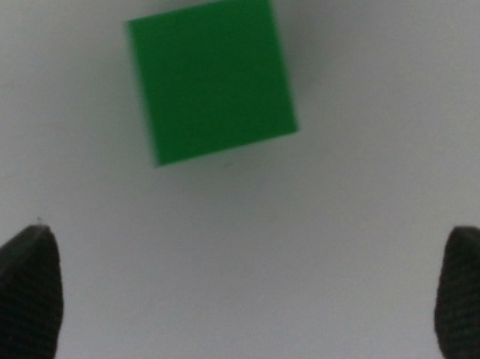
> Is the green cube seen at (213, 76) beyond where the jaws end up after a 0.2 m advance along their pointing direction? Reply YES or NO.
NO
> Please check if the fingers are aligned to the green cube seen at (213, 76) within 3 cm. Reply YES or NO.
YES
